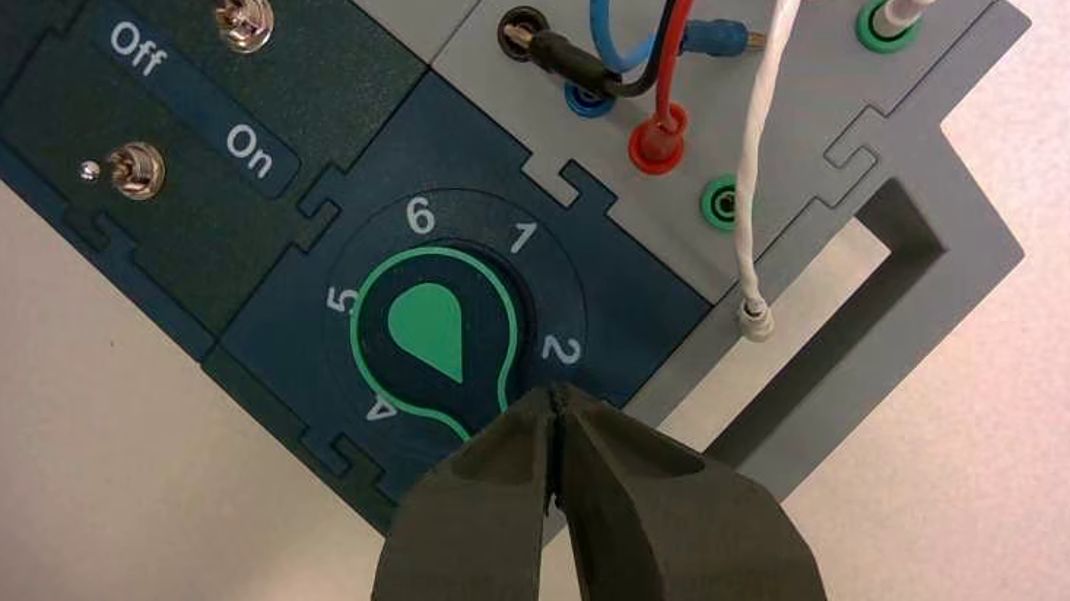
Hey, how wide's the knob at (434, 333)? Approximately 1.6 inches
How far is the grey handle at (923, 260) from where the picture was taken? Approximately 6.1 inches
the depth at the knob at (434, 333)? Approximately 5.9 inches
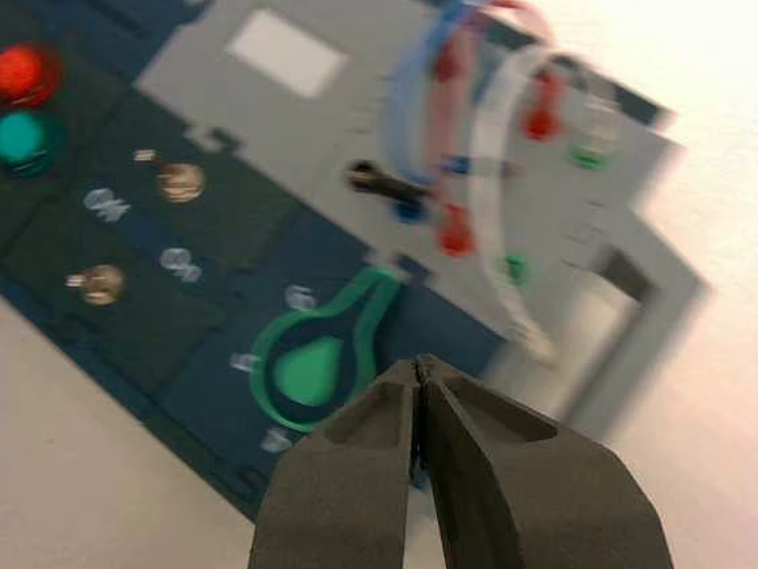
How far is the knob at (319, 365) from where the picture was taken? Approximately 7.9 inches
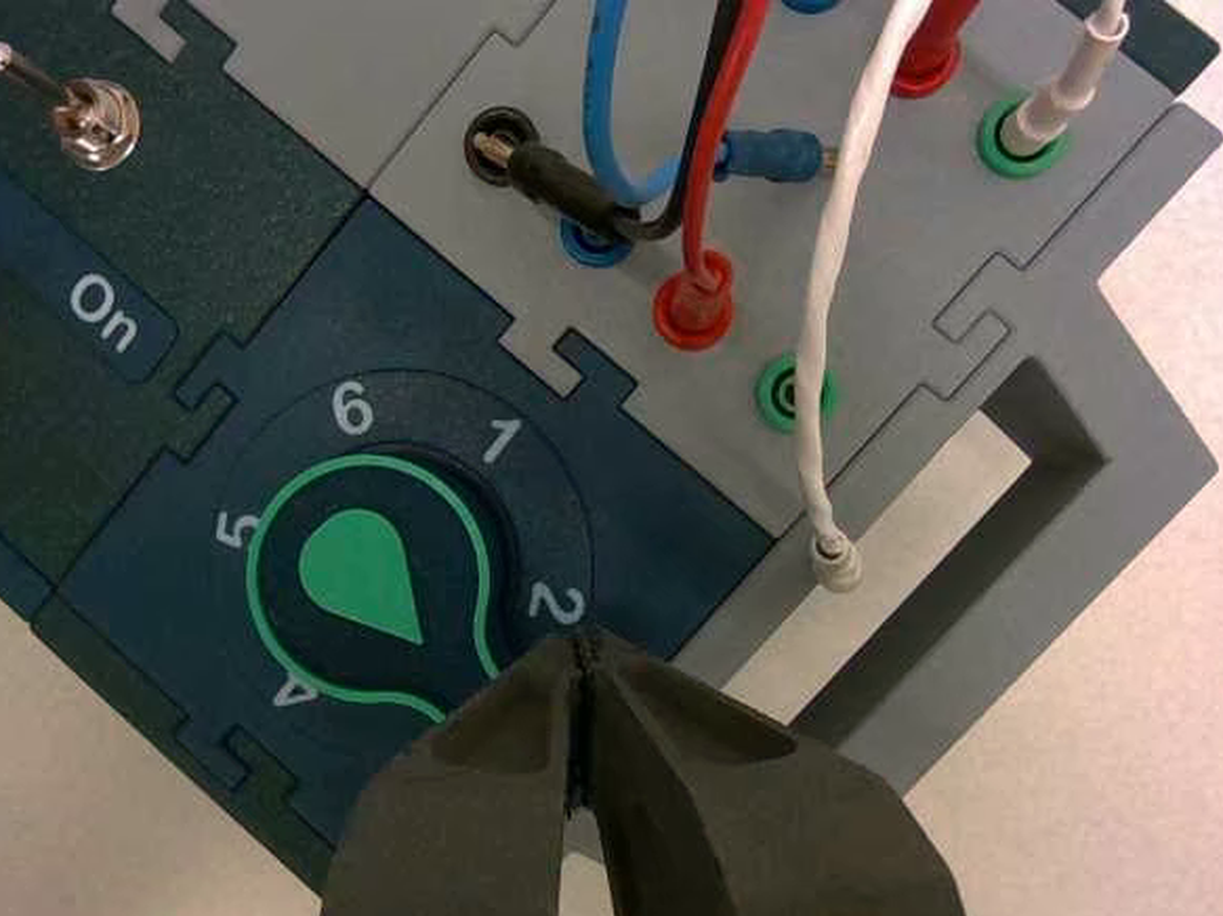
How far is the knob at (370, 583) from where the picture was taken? Approximately 5.9 inches
